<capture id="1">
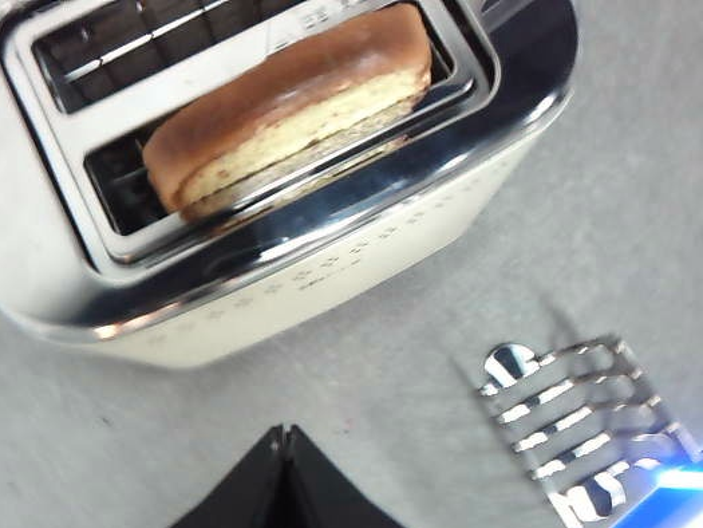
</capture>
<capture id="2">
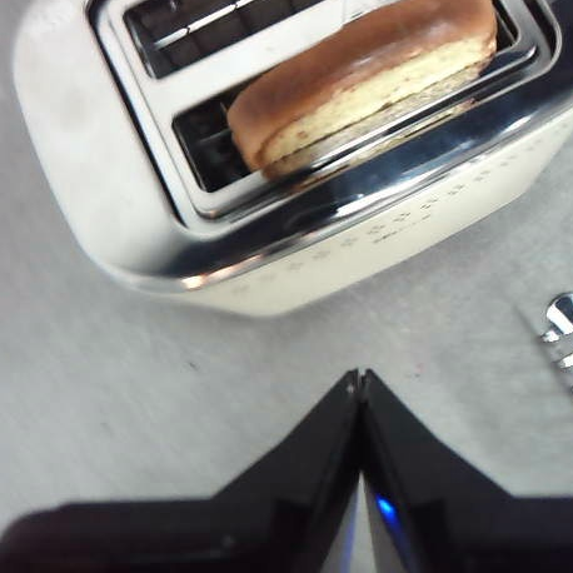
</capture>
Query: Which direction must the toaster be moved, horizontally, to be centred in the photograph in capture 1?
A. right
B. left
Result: A. right
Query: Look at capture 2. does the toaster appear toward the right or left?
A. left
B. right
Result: A. left
